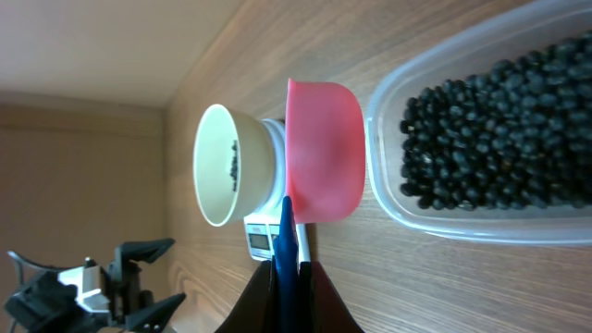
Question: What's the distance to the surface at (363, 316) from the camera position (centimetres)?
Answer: about 33.2 cm

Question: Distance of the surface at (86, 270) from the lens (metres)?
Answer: about 0.395 m

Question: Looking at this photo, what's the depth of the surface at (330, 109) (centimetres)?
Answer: about 13.8 cm

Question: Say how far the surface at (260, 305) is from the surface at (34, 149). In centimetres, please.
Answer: about 115.2 cm

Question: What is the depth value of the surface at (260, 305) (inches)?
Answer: about 2.6 in

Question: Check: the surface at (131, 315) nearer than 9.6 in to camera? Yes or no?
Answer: no

